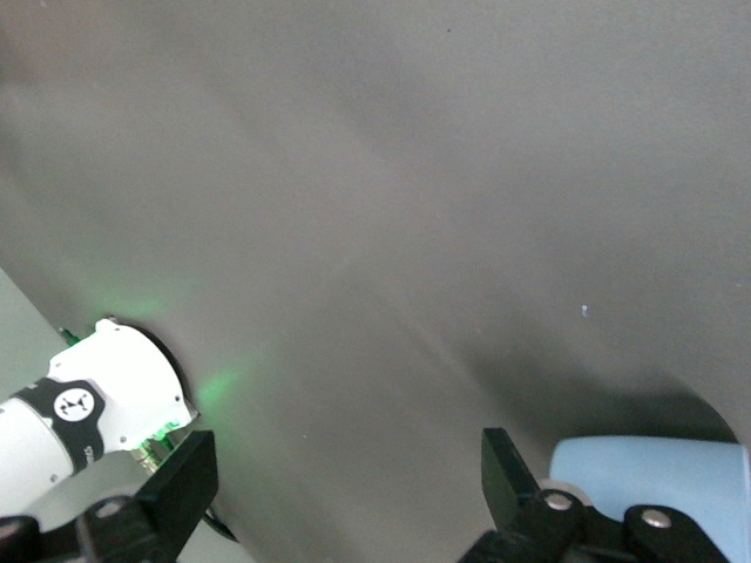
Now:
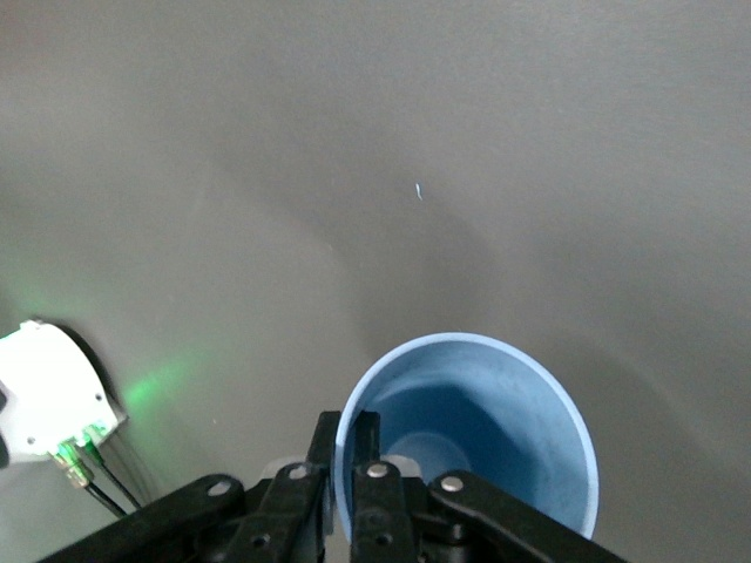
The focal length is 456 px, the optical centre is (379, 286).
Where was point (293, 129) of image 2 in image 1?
[469, 236]
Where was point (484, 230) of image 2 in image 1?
[638, 353]
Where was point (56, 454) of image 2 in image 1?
[138, 448]
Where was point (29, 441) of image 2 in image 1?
[122, 440]
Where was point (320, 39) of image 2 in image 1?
[520, 176]
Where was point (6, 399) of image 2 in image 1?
[104, 403]
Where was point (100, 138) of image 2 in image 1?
[238, 189]
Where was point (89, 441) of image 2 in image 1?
[165, 436]
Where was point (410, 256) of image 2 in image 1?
[560, 356]
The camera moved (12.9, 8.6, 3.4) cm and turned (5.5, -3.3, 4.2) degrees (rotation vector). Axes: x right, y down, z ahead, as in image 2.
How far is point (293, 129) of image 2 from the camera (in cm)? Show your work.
Same point in image 1: (469, 236)
Lens distortion: small
Corrected for the turn = (469, 236) rotated by (-5.5, 3.3, -4.2) degrees = (494, 272)
Parallax in x = 494 − 293 = 201 px
Pixels from centre = 494 − 379 = 115 px
Depth = (focal length × move right − pixels from centre × move ahead) ÷ parallax = (456 × 12.9 − 115 × 3.4) ÷ 201 = (5882.4 − 391) ÷ 201 = 5491.4 ÷ 201 = 27.3 cm
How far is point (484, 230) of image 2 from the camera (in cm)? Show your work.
Same point in image 1: (638, 353)
Lens distortion: small
Corrected for the turn = (638, 353) rotated by (-5.5, 3.3, -4.2) degrees = (685, 380)
Parallax in x = 685 − 484 = 201 px
Pixels from centre = 685 − 379 = 306 px
Depth = (focal length × move right − pixels from centre × move ahead) ÷ parallax = (456 × 12.9 − 306 × 3.4) ÷ 201 = (5882.4 − 1040.4) ÷ 201 = 4842 ÷ 201 = 24.1 cm
